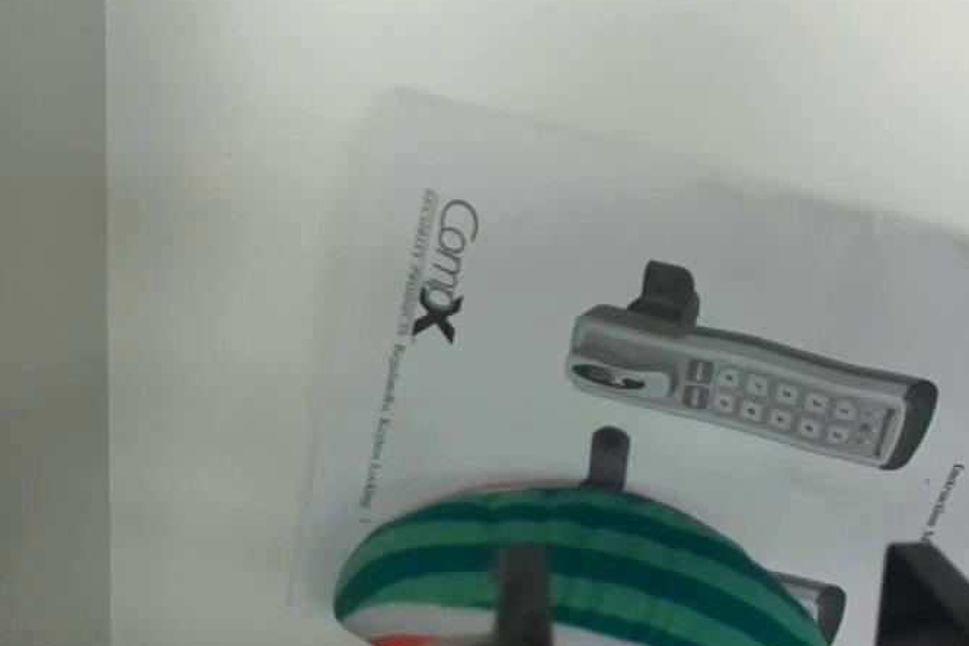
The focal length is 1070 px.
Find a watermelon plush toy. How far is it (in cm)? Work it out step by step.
Pixel: (662, 585)
Endpoints: (401, 515), (825, 627)
Span in pixels = √((825 − 401)² + (627 − 515)²) = 439 px
Actual span ≈ 11.5 cm
Distance = focal length × actual span / span in pixels = 1070 × 11.5 / 439 = 28.0 cm
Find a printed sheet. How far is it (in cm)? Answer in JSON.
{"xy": [789, 265], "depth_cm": 26.9}
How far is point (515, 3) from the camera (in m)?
0.254
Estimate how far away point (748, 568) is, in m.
0.270
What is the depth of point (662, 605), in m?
0.252
